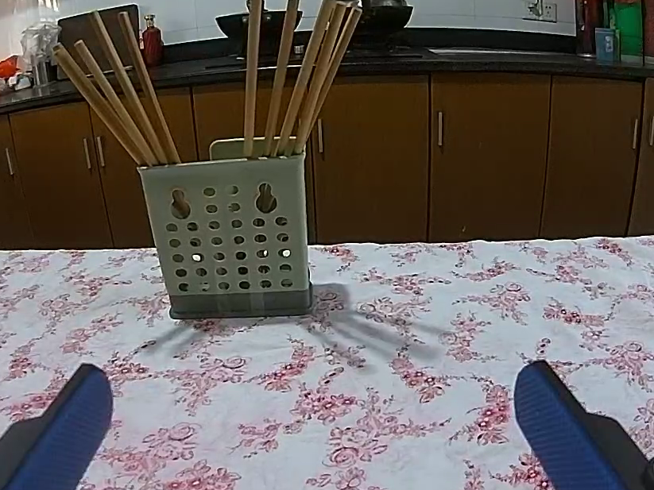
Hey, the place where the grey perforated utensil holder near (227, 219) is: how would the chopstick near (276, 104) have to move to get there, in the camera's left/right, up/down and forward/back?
left 4.3 cm / down 8.1 cm / forward 5.0 cm
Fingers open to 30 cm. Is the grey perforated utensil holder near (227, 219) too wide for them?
no
